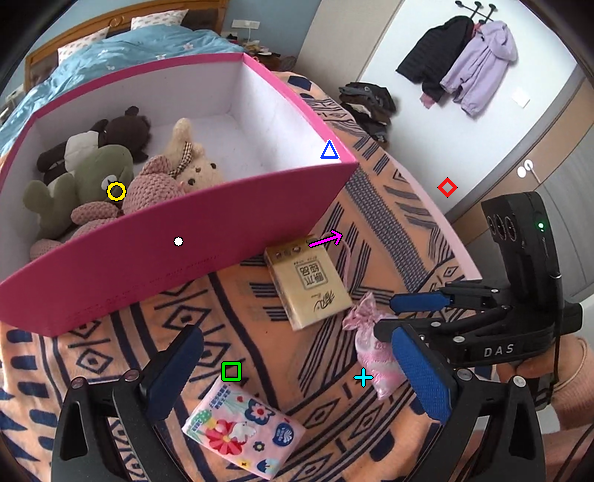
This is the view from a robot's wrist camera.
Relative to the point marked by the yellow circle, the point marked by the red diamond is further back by 96 cm.
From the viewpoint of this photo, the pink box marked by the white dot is 12 cm away.
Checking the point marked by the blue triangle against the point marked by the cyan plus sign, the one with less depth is the point marked by the blue triangle.
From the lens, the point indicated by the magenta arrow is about 24 cm away.
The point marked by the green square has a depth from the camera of 16 cm.
